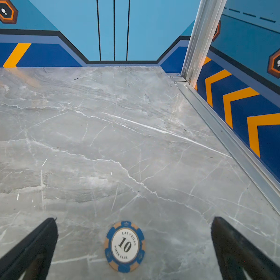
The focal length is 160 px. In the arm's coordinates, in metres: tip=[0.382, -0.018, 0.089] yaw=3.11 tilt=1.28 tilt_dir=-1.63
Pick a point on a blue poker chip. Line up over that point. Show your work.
Blue poker chip: at (124, 246)
Spot straight below the gripper: (125, 257)
Error right in the picture ≈ -0.001 m
Error up in the picture ≈ 0.009 m
Picture right, in the arm's axes = (cos(yaw), sin(yaw)) = (cos(3.11), sin(3.11)) = (-1.000, 0.032)
Picture up, in the arm's axes = (-sin(yaw), cos(yaw)) = (-0.032, -1.000)
Move = error right × picture right + error up × picture up = -0.001 × (-1.000, 0.032) + 0.009 × (-0.032, -1.000) = (0.001, -0.009) m
Target = tip + move = (0.382, -0.018) + (0.001, -0.009) = (0.383, -0.027) m
Distance to move = √(0.001² + (-0.009)²) = 0.009 m
Already lined up (within 0.02 m)? 0.009 < 0.02, so yes
